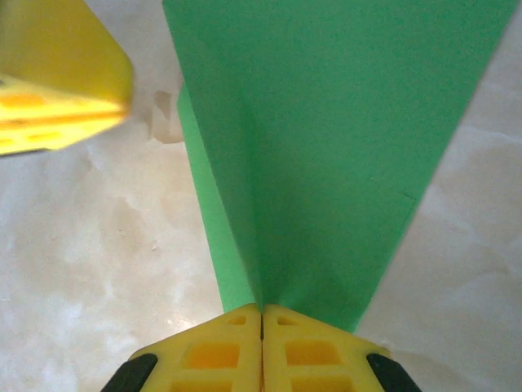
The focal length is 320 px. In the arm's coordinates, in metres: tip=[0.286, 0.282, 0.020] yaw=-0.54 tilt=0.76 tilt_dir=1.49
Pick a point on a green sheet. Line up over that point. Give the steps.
Green sheet: at (321, 108)
Spot straight below the gripper: (275, 316)
Offset right in the picture ≈ 0.020 m
Offset up in the picture ≈ 0.067 m
Picture right, in the arm's axes = (cos(yaw), sin(yaw)) = (cos(-0.54), sin(-0.54)) = (0.858, -0.514)
Picture up, in the arm's axes = (-sin(yaw), cos(yaw)) = (0.514, 0.858)
Move = offset right * picture right + offset up * picture up = 0.020 * (0.858, -0.514) + 0.067 * (0.514, 0.858) = (0.052, 0.047) m
Goal = tip + move = (0.286, 0.282) + (0.052, 0.047) = (0.338, 0.329) m
Length of the move = sqrt(0.052^2 + 0.047^2) = 0.070 m
Lined up to begin with (within 0.02 m)? 0.070 >= 0.02, so no
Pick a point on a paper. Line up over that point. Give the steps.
Paper: at (106, 267)
Spot straight below the gripper: (275, 316)
Offset right in the picture ≈ -0.073 m
Offset up in the picture ≈ 0.016 m
Picture right, in the arm's axes = (cos(yaw), sin(yaw)) = (cos(-0.54), sin(-0.54)) = (0.858, -0.514)
Picture up, in the arm's axes = (-sin(yaw), cos(yaw)) = (0.514, 0.858)
Move = offset right * picture right + offset up * picture up = -0.073 * (0.858, -0.514) + 0.016 * (0.514, 0.858) = (-0.054, 0.051) m
Goal = tip + move = (0.286, 0.282) + (-0.054, 0.051) = (0.232, 0.333) m
Length of the move = sqrt((-0.054)^2 + 0.051^2) = 0.074 m
Lined up to begin with (within 0.02 m)? 0.074 >= 0.02, so no
